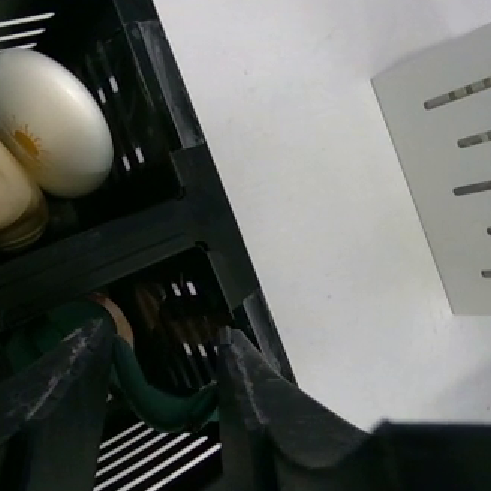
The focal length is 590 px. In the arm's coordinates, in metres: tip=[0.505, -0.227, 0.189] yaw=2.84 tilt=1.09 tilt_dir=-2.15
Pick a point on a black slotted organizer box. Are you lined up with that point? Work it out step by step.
Black slotted organizer box: pixel (159, 231)
Going straight down, the gripper lands at: (18, 345)
Offset right in the image ~ 0.016 m
Offset up in the image ~ 0.036 m
Image right, in the arm's axes = (cos(yaw), sin(yaw)) = (cos(2.84), sin(2.84)) = (-0.955, 0.297)
Image up, in the arm's axes = (-sin(yaw), cos(yaw)) = (-0.297, -0.955)
Move = offset right * image right + offset up * image up = 0.016 * (-0.955, 0.297) + 0.036 * (-0.297, -0.955) = (-0.026, -0.030) m
Goal = tip + move = (0.505, -0.227) + (-0.026, -0.030) = (0.479, -0.257) m
Length of the move = sqrt((-0.026)**2 + (-0.030)**2) = 0.040 m
Lined up (within 0.02 m)? 0.040 >= 0.02, so no
